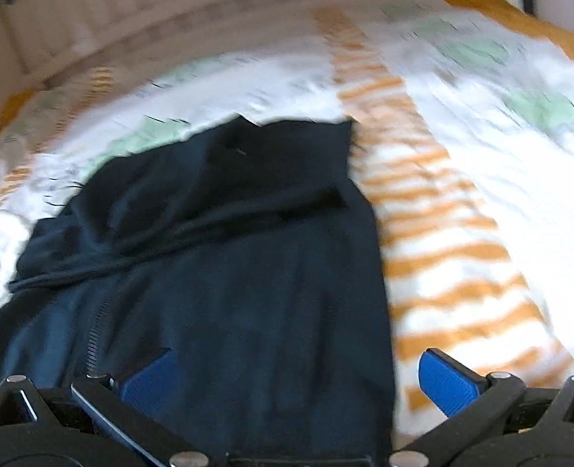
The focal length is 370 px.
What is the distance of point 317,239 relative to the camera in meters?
0.29

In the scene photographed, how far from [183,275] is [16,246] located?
0.40 m

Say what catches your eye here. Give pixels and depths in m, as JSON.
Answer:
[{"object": "bed cover", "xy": [471, 258], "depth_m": 0.233}, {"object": "zipper", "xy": [95, 333], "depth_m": 0.266}]

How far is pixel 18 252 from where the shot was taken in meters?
0.46

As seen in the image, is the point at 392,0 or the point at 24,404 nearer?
the point at 24,404

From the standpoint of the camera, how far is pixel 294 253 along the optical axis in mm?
281

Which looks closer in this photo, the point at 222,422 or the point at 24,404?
the point at 24,404

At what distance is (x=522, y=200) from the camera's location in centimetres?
26.3

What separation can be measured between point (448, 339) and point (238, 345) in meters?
0.13

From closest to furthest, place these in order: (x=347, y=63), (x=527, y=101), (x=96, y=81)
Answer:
1. (x=527, y=101)
2. (x=347, y=63)
3. (x=96, y=81)

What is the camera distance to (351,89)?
0.53m

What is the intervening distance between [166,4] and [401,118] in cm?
119.0

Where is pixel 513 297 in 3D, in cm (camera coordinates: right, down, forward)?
(14.2, 3.7, 20.0)

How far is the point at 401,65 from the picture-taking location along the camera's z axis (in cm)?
57.9

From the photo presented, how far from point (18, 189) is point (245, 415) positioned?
0.82m

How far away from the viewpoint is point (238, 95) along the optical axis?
2.244 feet

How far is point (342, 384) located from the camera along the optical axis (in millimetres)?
194

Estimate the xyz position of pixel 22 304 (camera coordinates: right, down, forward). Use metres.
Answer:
(-0.288, 0.069, 0.324)
